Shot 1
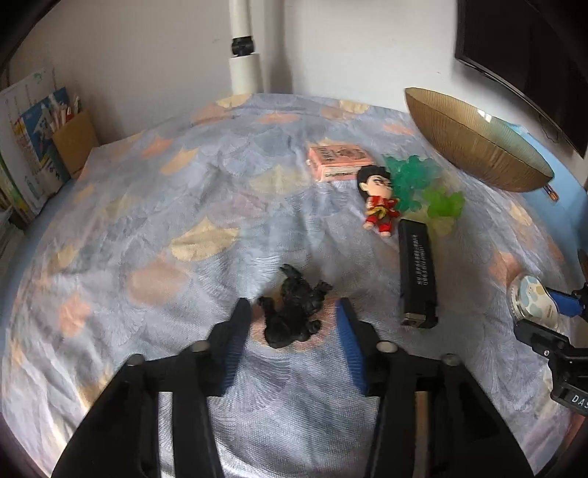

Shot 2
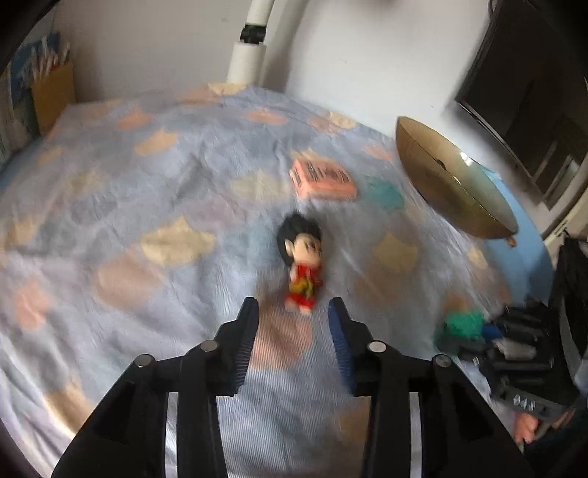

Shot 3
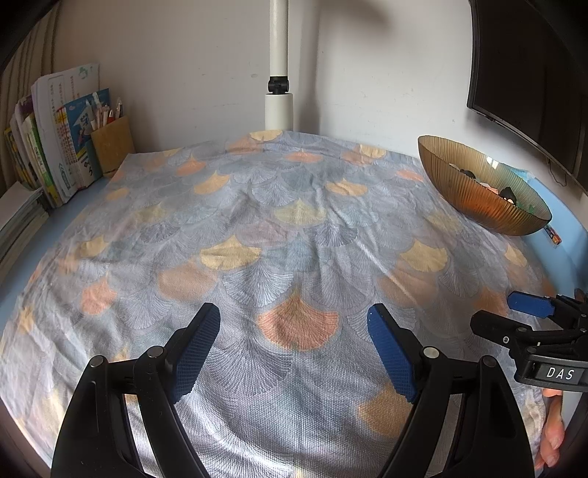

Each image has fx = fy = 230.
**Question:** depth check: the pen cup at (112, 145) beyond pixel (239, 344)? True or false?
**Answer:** true

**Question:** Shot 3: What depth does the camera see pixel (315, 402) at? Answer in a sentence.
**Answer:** Its depth is about 10.7 centimeters.

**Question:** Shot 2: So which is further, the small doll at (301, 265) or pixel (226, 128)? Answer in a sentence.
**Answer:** It's pixel (226, 128).

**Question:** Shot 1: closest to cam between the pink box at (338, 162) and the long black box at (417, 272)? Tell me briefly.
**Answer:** The long black box, it seems.

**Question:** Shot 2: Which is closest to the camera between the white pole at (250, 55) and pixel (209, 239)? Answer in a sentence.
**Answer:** It's pixel (209, 239).

